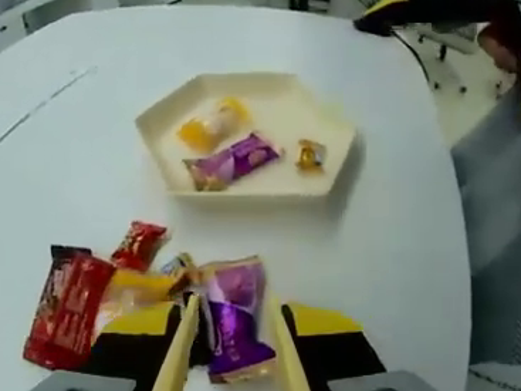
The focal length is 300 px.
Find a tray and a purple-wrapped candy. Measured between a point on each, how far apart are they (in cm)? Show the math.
Tray: at (287, 114), depth ~ 32.9 cm
Purple-wrapped candy: at (212, 174), depth ~ 24.7 cm
Gap across the image ~ 10.5 cm
Depth gap = 32.9 - 24.7 = 8.2 cm
Straight-line distance = sqrt(gap across the image**2 + depth gap**2) = sqrt(10.5**2 + 8.2**2) = 13.3 cm
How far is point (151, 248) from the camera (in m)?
0.215
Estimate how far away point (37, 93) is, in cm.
44.0
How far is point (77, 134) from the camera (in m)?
0.336
